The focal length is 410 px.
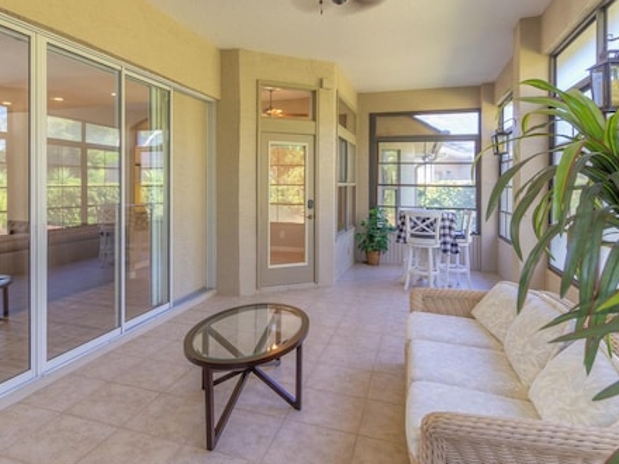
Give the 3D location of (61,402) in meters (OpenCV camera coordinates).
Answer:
(-1.52, 1.04, 2.36)

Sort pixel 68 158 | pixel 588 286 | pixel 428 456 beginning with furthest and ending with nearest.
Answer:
pixel 68 158
pixel 428 456
pixel 588 286

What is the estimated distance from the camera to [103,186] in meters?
3.44

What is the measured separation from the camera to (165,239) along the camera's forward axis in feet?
13.6

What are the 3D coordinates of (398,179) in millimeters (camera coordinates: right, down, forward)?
(1511, -933, 7473)

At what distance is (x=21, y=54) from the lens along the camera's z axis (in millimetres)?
2522

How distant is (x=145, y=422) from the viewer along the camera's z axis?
7.33ft

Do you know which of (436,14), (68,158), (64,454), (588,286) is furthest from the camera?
(436,14)

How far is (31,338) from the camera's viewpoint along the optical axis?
2611 mm

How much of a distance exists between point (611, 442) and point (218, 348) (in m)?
1.66

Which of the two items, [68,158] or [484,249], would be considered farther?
[484,249]

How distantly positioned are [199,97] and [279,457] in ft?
12.7

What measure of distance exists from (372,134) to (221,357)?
6023 millimetres

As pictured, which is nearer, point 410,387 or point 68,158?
point 410,387

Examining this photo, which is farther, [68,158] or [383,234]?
[383,234]

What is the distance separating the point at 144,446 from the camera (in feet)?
6.66

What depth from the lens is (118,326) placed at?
346cm

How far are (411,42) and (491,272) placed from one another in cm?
386

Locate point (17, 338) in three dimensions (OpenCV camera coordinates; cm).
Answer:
(-218, 79, 283)

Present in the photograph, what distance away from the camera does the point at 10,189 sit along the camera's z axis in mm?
3004

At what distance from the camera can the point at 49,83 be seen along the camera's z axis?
2.74 metres

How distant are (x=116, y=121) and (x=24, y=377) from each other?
2111 mm

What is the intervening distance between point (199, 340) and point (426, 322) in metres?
1.50
